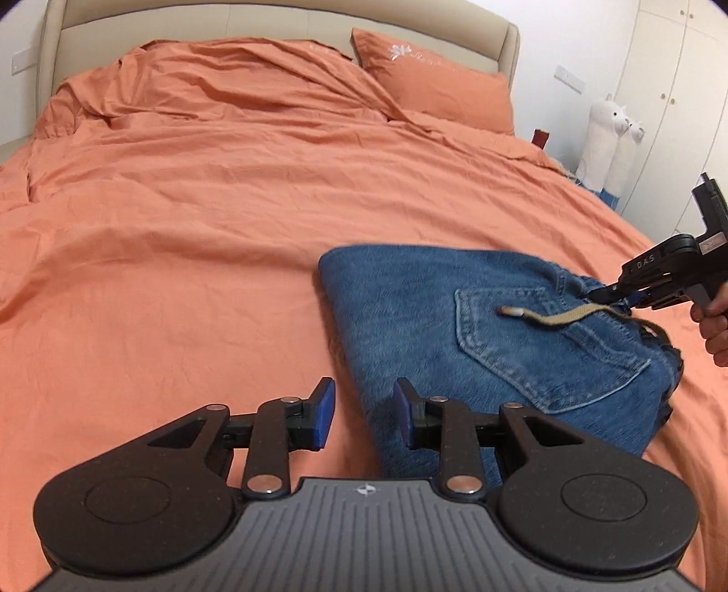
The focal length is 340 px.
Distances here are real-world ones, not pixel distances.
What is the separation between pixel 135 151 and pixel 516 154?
42.60 inches

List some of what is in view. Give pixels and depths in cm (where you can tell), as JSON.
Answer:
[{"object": "orange pillow", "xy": [436, 82], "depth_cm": 97.0}, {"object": "beige headboard", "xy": [272, 22], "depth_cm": 83.6}, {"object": "beige drawstring", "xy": [559, 316]}, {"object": "orange bed cover", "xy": [181, 227], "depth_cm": 29.2}]

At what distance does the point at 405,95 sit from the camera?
960mm

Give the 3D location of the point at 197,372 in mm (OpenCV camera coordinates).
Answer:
(-103, 42, 192)

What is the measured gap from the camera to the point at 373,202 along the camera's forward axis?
41.8 cm

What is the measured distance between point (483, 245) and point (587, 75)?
91.05 inches

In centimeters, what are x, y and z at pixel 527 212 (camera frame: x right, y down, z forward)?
(27.9, -15.7, 50.8)

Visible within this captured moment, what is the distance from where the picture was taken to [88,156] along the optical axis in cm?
38.5

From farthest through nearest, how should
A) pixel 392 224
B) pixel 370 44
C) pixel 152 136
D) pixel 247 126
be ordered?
pixel 370 44 → pixel 247 126 → pixel 152 136 → pixel 392 224

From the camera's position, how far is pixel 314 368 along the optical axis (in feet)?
0.709

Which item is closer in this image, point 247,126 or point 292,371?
point 292,371

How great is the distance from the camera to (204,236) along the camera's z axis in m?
0.288

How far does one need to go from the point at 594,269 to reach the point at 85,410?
0.607 meters

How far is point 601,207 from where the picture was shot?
2.568ft

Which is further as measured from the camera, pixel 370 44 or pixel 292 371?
pixel 370 44

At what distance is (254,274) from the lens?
27.3cm

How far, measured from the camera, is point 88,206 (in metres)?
0.282

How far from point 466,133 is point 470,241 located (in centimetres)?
73.9
